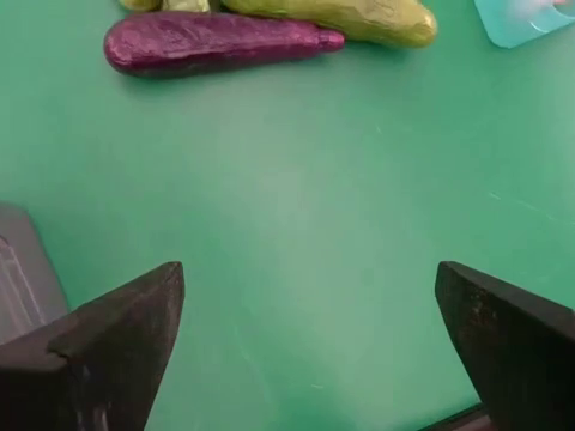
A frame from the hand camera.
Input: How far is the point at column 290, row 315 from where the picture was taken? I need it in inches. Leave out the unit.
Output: 11.8
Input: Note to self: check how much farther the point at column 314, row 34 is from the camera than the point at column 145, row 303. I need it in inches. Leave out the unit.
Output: 8.1
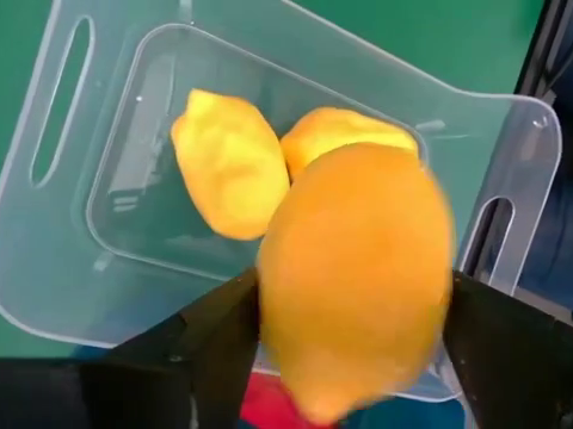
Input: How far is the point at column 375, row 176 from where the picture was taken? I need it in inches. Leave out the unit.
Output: 3.5
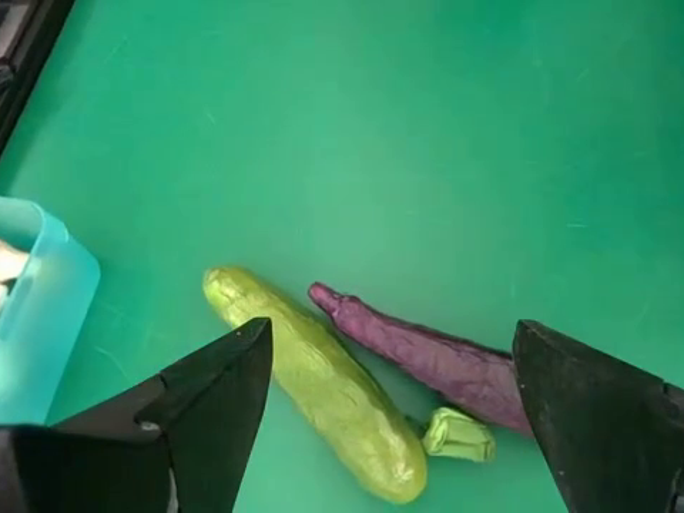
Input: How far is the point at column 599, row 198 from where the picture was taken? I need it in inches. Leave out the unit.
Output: 11.4
